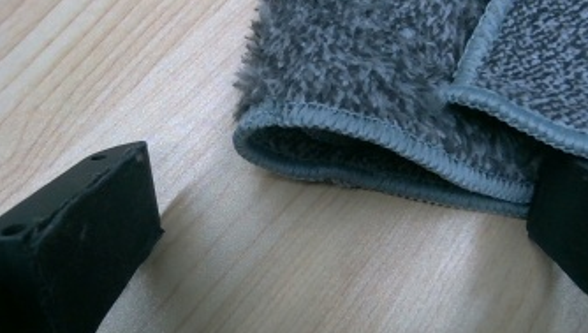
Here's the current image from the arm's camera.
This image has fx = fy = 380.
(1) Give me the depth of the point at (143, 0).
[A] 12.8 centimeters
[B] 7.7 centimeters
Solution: [A] 12.8 centimeters
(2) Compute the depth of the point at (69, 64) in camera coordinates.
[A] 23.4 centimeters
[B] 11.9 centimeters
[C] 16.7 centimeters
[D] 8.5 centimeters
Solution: [B] 11.9 centimeters
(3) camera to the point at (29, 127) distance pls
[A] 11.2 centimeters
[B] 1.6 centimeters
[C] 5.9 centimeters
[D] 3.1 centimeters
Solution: [A] 11.2 centimeters
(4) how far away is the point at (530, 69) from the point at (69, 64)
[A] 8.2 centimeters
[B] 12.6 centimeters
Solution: [B] 12.6 centimeters
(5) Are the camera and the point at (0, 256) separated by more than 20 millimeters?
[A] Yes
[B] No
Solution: [A] Yes
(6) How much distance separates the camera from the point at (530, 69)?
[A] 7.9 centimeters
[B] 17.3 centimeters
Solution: [A] 7.9 centimeters
